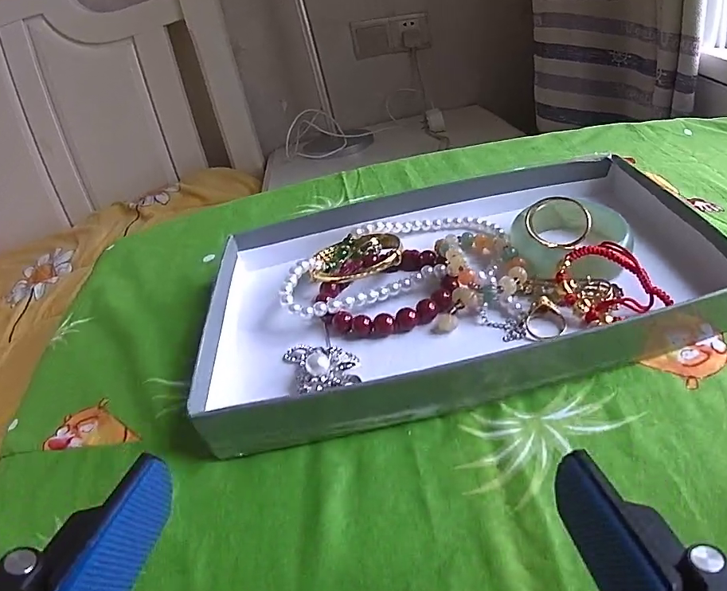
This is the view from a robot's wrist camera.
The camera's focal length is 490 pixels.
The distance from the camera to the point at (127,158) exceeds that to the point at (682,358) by 82.0 cm.
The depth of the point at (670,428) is 17.5 cm.
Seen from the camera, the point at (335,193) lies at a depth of 42.8 cm.
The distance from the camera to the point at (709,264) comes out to 23.6 cm.
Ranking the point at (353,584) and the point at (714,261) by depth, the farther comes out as the point at (714,261).
